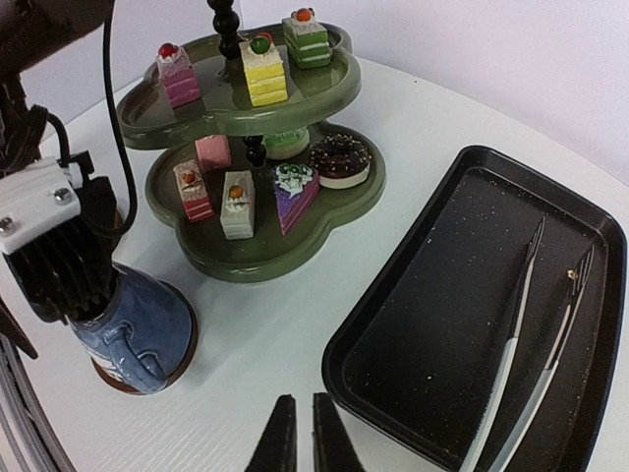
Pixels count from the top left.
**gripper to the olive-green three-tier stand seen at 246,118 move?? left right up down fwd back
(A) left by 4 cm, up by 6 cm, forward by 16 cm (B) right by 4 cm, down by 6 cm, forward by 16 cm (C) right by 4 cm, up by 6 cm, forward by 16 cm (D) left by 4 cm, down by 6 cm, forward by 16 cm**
(A)

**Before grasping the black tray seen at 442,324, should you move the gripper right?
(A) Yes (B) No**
(A)

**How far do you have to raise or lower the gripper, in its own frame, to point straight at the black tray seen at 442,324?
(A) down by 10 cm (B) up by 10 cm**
(A)

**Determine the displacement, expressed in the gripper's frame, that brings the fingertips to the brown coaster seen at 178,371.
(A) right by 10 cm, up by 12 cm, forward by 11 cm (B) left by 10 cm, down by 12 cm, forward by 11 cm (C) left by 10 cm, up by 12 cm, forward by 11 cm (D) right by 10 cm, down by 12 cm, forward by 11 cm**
(B)

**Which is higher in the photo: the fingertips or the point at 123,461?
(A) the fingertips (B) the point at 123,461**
(A)

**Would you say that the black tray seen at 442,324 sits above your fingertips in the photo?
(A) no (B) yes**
(B)

